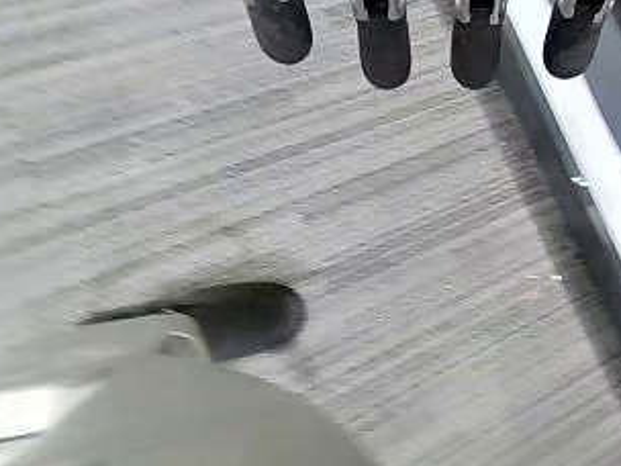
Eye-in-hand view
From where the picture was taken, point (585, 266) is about 60 cm away.
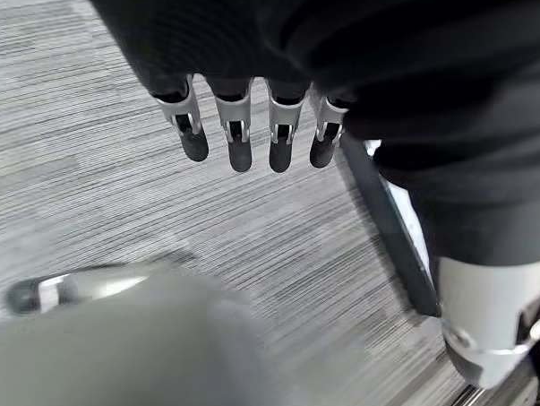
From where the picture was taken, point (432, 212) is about 7 cm away.
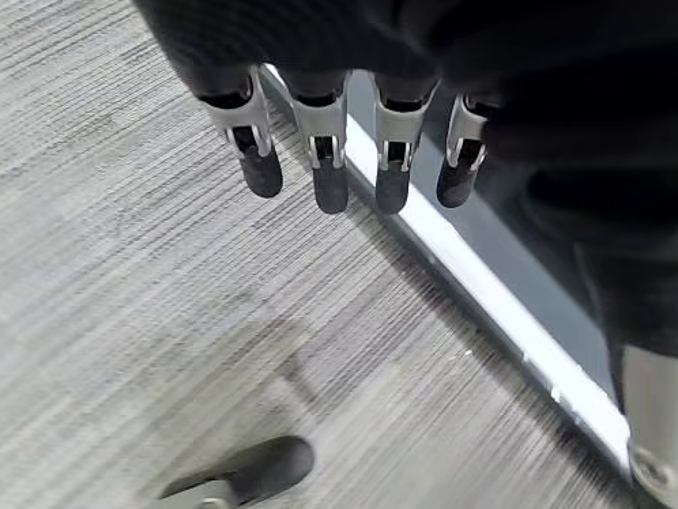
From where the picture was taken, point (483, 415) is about 55 cm away.
